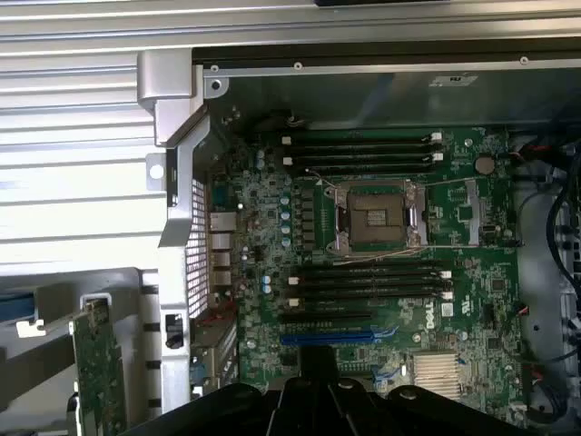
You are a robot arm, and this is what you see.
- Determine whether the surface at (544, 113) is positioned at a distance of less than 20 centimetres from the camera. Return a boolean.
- false
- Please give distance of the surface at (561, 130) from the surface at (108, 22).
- Just about 494 millimetres.
